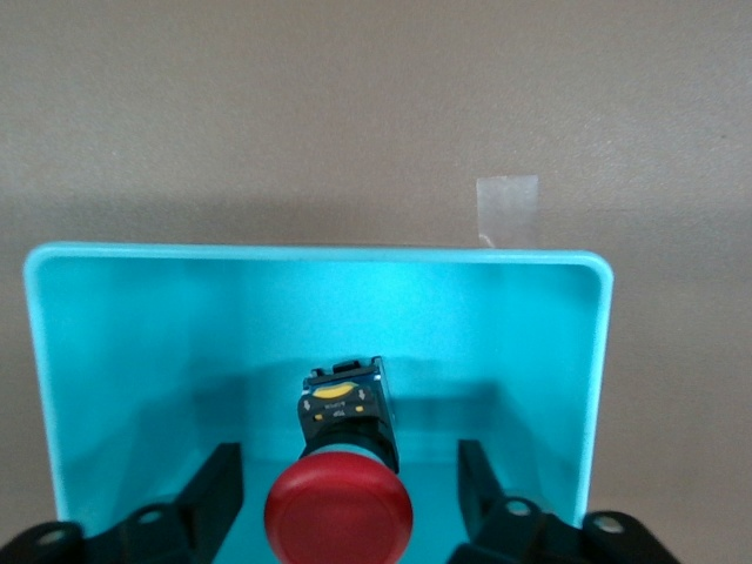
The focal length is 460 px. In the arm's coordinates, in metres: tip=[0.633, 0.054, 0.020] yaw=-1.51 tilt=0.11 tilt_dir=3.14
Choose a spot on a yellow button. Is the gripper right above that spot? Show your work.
Yellow button: pixel (327, 393)
Spot straight below the gripper: (355, 419)
Offset right in the image ≈ -0.006 m
Offset up in the image ≈ 0.027 m
Image right, in the arm's axes = (cos(yaw), sin(yaw)) = (cos(-1.51), sin(-1.51)) = (0.061, -0.998)
Image up, in the arm's axes = (-sin(yaw), cos(yaw)) = (0.998, 0.061)
Move = offset right · image right + offset up · image up = -0.006 · (0.061, -0.998) + 0.027 · (0.998, 0.061) = (0.027, 0.008) m
Goal = tip + move = (0.633, 0.054) + (0.027, 0.008) = (0.660, 0.062) m
Distance to move = √(0.027² + 0.008²) = 0.028 m
Lined up (within 0.02 m)? 0.028 ≥ 0.02, so no
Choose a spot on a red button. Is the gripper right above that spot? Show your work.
Red button: pixel (337, 505)
Spot straight below the gripper: (355, 419)
Offset right in the image ≈ 0.001 m
Offset up in the image ≈ 0.018 m (measured parallel to the ground, though from here the point appears below the landing spot)
Image right, in the arm's axes = (cos(yaw), sin(yaw)) = (cos(-1.51), sin(-1.51)) = (0.061, -0.998)
Image up, in the arm's axes = (-sin(yaw), cos(yaw)) = (0.998, 0.061)
Move = offset right · image right + offset up · image up = 0.001 · (0.061, -0.998) + 0.018 · (0.998, 0.061) = (0.018, 0.000) m
Goal = tip + move = (0.633, 0.054) + (0.018, 0.000) = (0.651, 0.054) m
Distance to move = √(0.018² + 0.000²) = 0.018 m
Lined up (within 0.02 m)? 0.018 < 0.02, so yes
